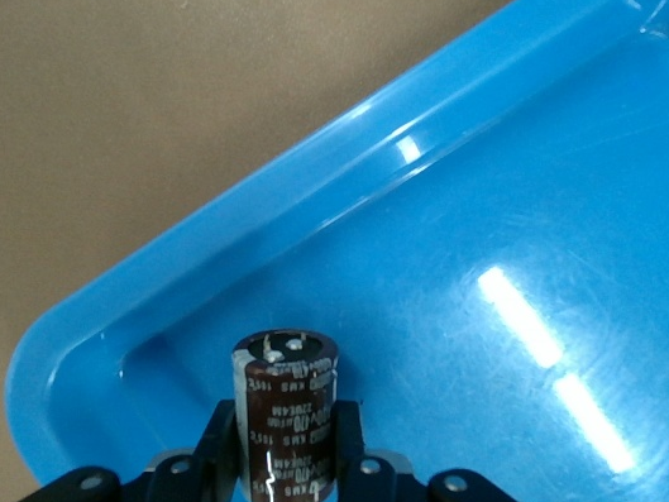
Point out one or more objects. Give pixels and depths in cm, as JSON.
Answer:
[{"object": "electrolytic capacitor", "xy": [285, 420], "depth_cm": 12.9}]

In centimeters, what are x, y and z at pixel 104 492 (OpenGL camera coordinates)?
(-5.1, -5.3, -10.5)

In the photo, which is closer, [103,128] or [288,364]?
[288,364]

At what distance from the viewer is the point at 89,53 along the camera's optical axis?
0.162m

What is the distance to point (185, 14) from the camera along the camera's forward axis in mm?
160

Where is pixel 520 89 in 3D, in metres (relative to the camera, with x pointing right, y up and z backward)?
(0.056, 0.048, -0.149)

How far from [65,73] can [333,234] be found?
0.106 metres

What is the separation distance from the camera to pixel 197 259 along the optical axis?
136mm

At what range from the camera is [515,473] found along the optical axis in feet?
0.559

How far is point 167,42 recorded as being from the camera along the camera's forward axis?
0.529 feet

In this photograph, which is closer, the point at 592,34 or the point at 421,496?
the point at 421,496

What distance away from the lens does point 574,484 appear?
0.170m

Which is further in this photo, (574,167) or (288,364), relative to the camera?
(574,167)

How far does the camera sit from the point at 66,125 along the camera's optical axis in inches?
6.50

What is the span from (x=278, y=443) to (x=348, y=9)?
134 millimetres

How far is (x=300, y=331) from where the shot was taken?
0.150m

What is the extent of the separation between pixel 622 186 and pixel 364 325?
94 mm

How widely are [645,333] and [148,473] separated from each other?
15.9cm
